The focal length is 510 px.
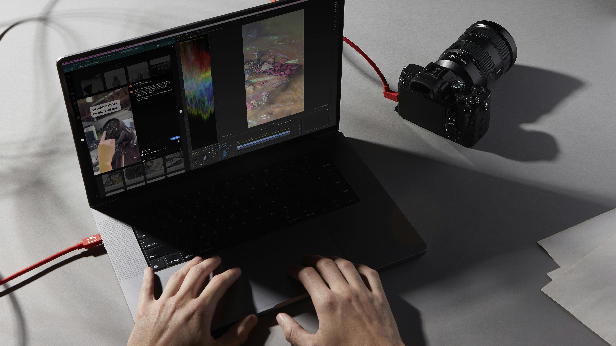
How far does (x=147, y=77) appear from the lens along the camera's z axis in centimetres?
77

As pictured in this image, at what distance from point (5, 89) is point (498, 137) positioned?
3.74 ft

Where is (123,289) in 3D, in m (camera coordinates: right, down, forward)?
(-0.28, 0.18, 0.78)

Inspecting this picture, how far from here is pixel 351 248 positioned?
33.2 inches

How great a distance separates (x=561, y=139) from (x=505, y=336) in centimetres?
53

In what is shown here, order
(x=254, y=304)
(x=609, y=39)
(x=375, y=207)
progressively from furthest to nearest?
(x=609, y=39), (x=375, y=207), (x=254, y=304)

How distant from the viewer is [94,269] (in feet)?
2.74

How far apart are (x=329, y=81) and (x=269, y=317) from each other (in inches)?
17.3

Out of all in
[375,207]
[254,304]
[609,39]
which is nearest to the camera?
[254,304]

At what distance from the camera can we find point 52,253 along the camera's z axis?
0.86 metres

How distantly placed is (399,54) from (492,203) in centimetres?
53

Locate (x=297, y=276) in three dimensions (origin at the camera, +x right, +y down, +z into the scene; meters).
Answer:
(-0.02, 0.16, 0.78)

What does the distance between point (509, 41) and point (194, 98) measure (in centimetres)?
79

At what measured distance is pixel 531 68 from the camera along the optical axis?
50.2 inches

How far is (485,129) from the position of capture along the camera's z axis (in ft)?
3.63

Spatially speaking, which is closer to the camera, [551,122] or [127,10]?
[551,122]

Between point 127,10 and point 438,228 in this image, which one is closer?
point 438,228

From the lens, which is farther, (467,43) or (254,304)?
(467,43)

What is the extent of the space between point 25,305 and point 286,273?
41 cm

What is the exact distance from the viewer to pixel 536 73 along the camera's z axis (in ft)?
4.15

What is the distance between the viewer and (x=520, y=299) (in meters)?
0.80

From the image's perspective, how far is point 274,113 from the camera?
3.00 ft

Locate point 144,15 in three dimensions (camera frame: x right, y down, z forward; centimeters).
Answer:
(-46, -45, 143)
